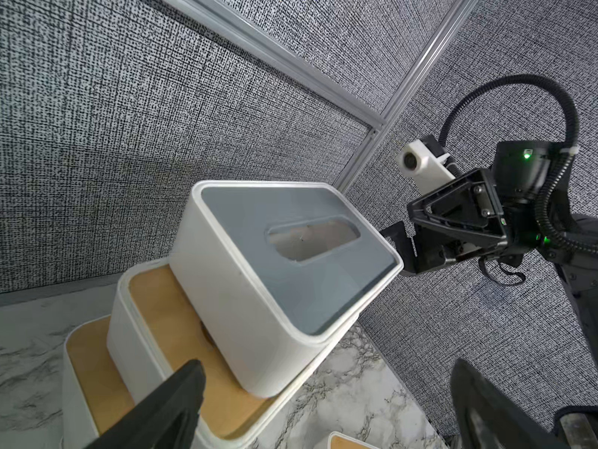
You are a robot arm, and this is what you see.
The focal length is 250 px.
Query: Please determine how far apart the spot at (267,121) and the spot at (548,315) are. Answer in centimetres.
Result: approx. 73.8 cm
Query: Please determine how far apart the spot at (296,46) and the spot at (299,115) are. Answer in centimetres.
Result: approx. 13.0 cm
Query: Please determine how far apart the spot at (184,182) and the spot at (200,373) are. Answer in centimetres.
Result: approx. 47.2 cm
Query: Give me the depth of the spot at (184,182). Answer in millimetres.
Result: approx. 512 mm
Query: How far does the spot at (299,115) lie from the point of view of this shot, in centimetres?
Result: approx. 55.5 cm
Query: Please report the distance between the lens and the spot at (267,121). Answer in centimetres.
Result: approx. 52.3 cm
